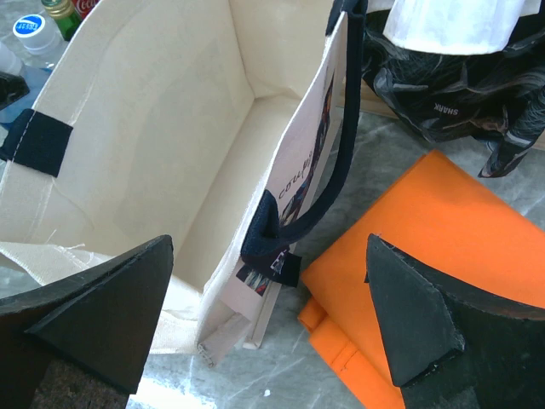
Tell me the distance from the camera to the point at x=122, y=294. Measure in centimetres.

about 10.5 centimetres

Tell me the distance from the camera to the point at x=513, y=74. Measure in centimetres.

about 31.0 centimetres

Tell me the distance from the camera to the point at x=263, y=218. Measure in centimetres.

about 18.1 centimetres

